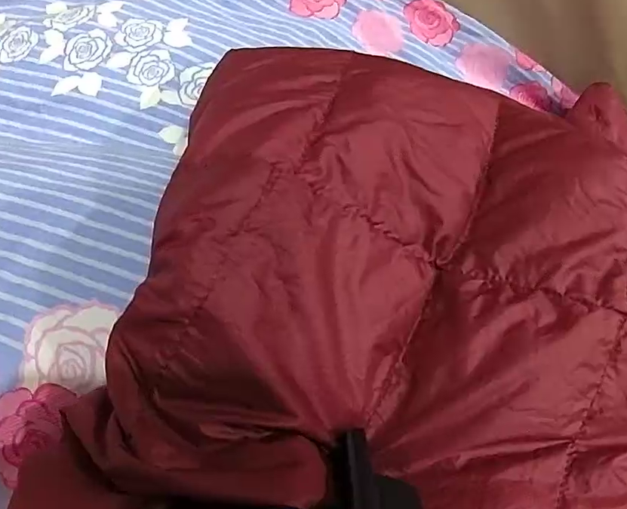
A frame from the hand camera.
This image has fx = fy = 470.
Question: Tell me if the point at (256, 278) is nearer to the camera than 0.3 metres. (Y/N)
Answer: Y

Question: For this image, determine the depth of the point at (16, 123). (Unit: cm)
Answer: 18 centimetres, roughly.

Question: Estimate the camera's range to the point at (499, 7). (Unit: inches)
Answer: The point at (499, 7) sits about 10 inches away.

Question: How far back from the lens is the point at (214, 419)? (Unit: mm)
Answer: 106 millimetres or so.

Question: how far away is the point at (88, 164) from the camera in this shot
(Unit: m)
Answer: About 0.17 metres from the camera.

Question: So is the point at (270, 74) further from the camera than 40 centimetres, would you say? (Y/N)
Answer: N

